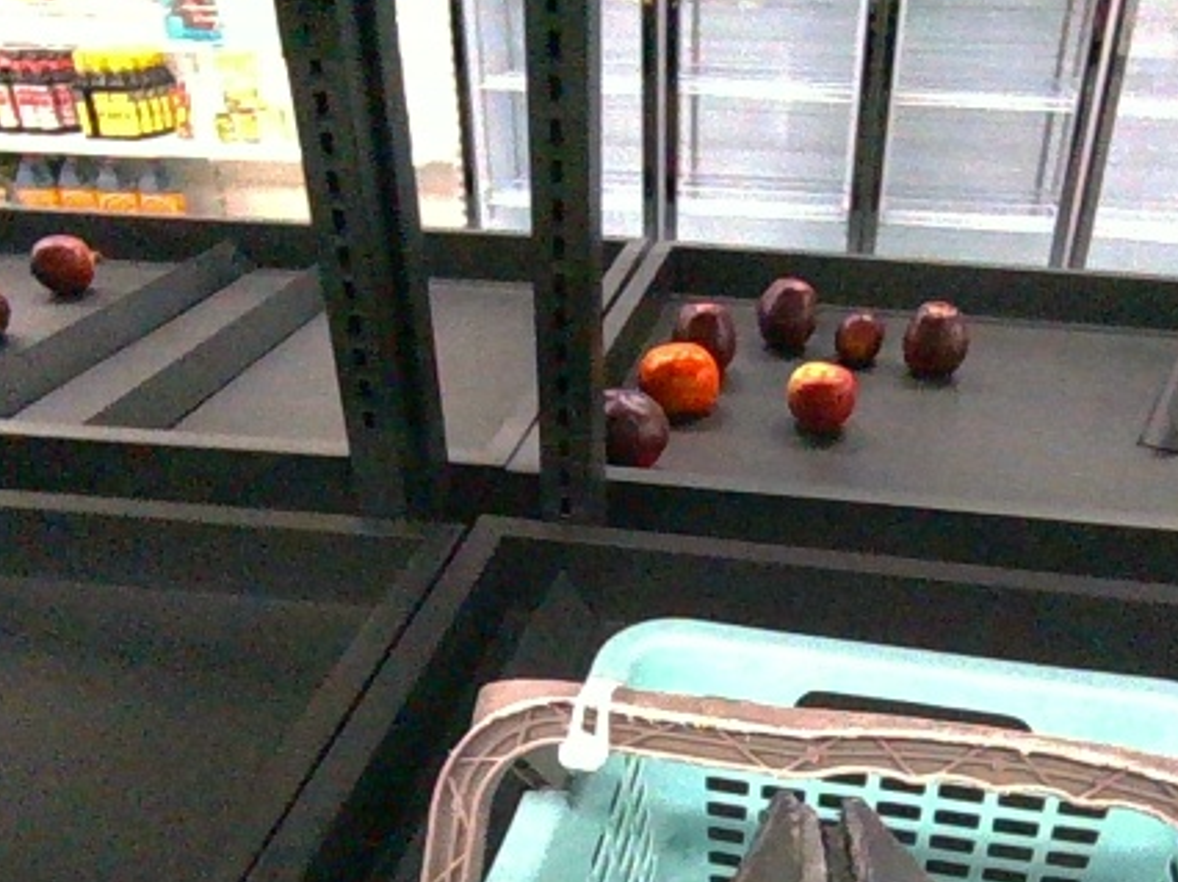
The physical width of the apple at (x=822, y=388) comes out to 7.5 centimeters.
